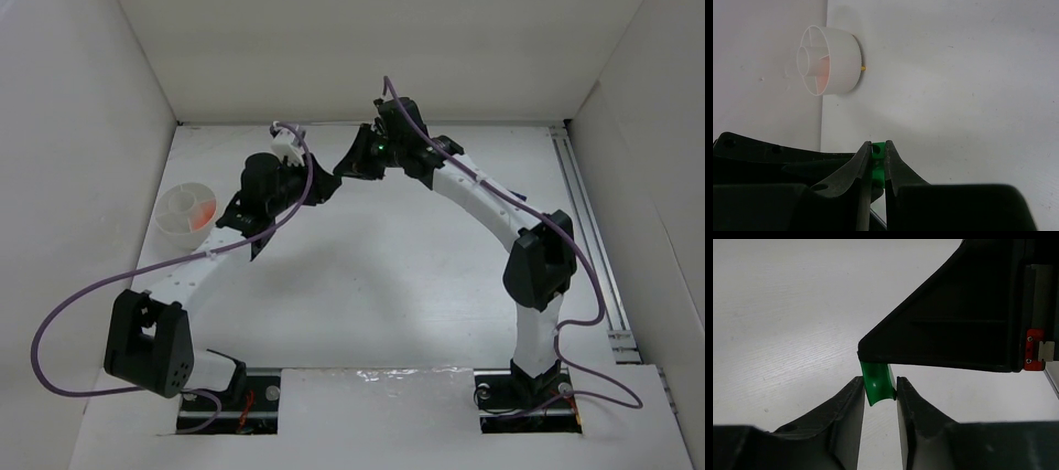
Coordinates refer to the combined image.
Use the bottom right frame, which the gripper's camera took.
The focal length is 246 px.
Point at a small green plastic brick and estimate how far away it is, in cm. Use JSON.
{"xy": [876, 381], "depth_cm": 14.4}
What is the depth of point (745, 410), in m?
0.289
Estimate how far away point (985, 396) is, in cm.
50.6
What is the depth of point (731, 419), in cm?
27.9
